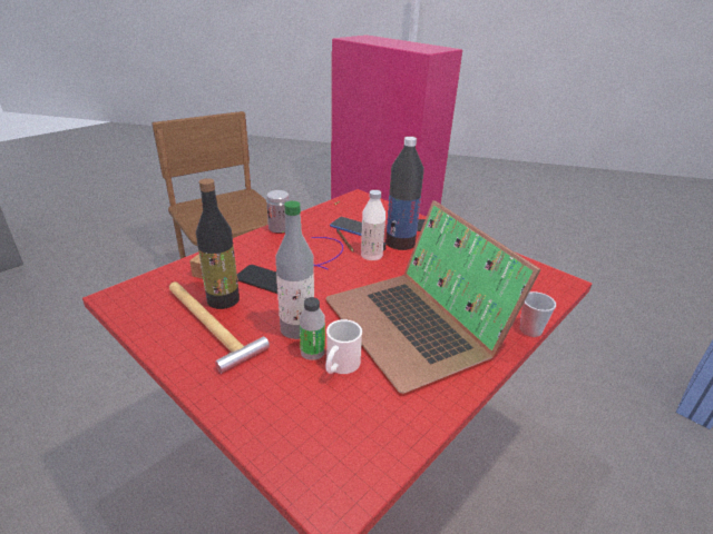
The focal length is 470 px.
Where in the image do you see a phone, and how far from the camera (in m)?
(259, 277), 1.203 m

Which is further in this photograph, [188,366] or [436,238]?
[436,238]

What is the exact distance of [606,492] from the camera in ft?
5.176

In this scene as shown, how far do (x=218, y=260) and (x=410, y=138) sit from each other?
1.898 ft

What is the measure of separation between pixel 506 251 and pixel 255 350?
54.7 cm

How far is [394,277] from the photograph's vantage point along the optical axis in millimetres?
1218

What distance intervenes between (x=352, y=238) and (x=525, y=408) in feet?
3.410

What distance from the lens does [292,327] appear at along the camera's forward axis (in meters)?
1.007

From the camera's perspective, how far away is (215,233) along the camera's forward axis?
3.289 feet

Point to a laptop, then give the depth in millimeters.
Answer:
(440, 304), 1113 millimeters

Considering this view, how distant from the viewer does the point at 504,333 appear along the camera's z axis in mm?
960

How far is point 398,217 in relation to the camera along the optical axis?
1.308 metres

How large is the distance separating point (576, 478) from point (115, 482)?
5.041 ft

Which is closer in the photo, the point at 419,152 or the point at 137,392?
the point at 137,392

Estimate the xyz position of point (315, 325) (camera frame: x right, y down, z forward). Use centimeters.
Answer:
(-7.9, 11.4, 92.4)

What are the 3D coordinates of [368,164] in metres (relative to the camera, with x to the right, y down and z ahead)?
(0.064, -0.562, 2.589)

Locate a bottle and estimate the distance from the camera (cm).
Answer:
(373, 227), 125.4 cm

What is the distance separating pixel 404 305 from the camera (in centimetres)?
111.9

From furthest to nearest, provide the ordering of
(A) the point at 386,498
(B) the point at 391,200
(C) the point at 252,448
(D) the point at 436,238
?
(B) the point at 391,200
(D) the point at 436,238
(C) the point at 252,448
(A) the point at 386,498

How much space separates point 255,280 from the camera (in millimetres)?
1190

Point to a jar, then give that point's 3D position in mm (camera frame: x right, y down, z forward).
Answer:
(276,210), at (-230, -163, 1372)
